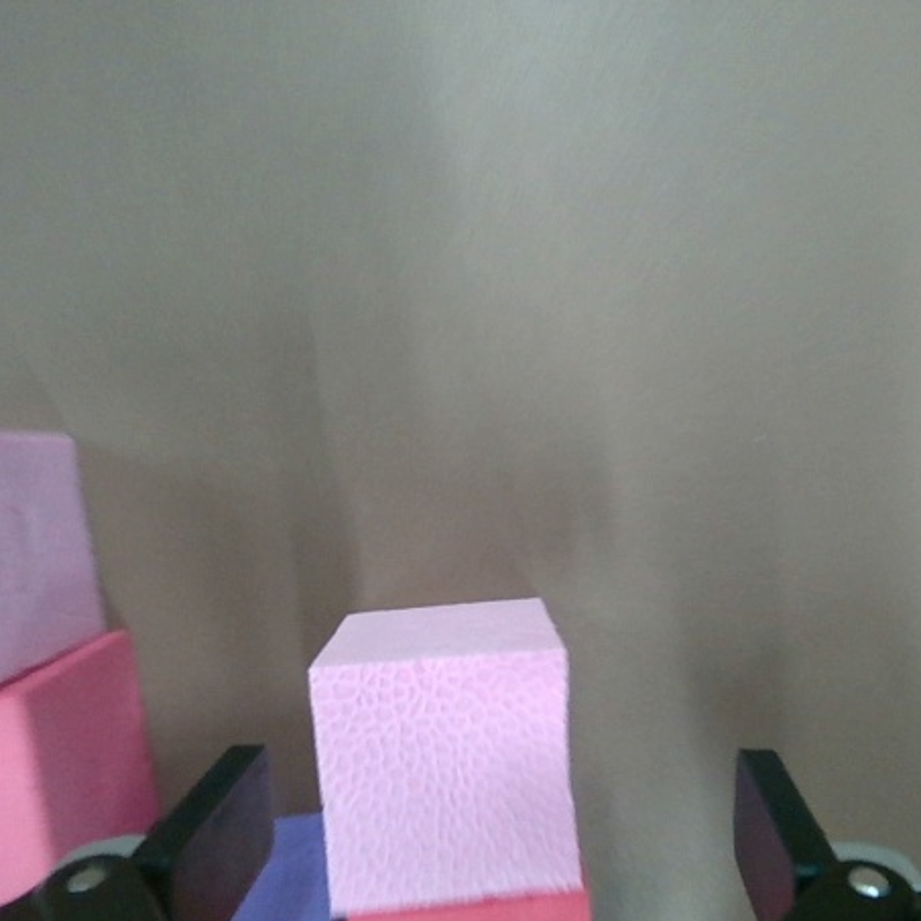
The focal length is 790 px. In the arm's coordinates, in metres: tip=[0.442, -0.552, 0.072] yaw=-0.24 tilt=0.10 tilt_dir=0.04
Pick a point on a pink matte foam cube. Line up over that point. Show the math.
Pink matte foam cube: pixel (21, 773)
Spot straight below the gripper: (503, 794)
Gap right in the picture ≈ -0.112 m
Gap up in the picture ≈ -0.002 m
Picture right, in the arm's axes = (cos(yaw), sin(yaw)) = (cos(-0.24), sin(-0.24)) = (0.971, -0.238)
Picture up, in the arm's axes = (-sin(yaw), cos(yaw)) = (0.238, 0.971)
Move = gap right × picture right + gap up × picture up = -0.112 × (0.971, -0.238) + (-0.002) × (0.238, 0.971) = (-0.109, 0.025) m
New position = tip + move = (0.442, -0.552) + (-0.109, 0.025) = (0.333, -0.527) m
Length of the move = √((-0.109)² + 0.025²) = 0.112 m
Lined up before the move (within 0.02 m)? 0.112 ≥ 0.02, so no
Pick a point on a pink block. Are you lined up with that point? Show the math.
Pink block: pixel (440, 702)
Spot straight below the gripper: (503, 794)
Gap right in the picture ≈ -0.012 m
Gap up in the picture ≈ 0.021 m
Picture right, in the arm's axes = (cos(yaw), sin(yaw)) = (cos(-0.24), sin(-0.24)) = (0.971, -0.238)
Picture up, in the arm's axes = (-sin(yaw), cos(yaw)) = (0.238, 0.971)
Move = gap right × picture right + gap up × picture up = -0.012 × (0.971, -0.238) + 0.021 × (0.238, 0.971) = (-0.007, 0.023) m
New position = tip + move = (0.442, -0.552) + (-0.007, 0.023) = (0.435, -0.529) m
Length of the move = √((-0.007)² + 0.023²) = 0.024 m
Lined up (within 0.02 m)? 0.024 ≥ 0.02, so no
